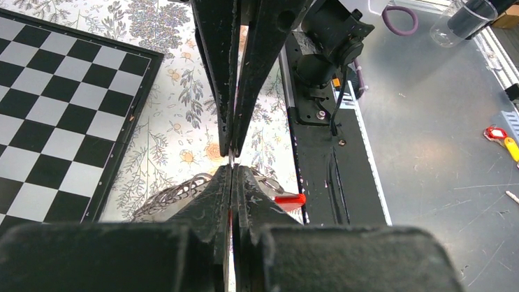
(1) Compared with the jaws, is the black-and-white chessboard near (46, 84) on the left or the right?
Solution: Left.
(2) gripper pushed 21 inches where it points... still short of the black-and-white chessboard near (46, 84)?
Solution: No.
